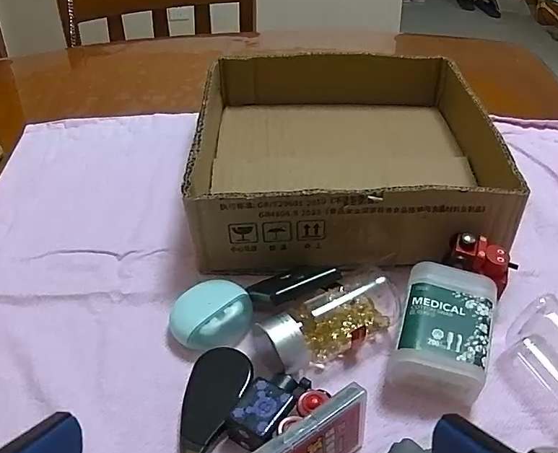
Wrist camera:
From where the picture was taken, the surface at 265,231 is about 385 mm away.
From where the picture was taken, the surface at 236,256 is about 401 mm away.
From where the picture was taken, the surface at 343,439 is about 286 mm away.
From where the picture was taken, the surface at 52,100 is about 645 mm away.
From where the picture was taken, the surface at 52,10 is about 2117 mm away.
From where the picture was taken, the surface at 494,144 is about 432 mm away.
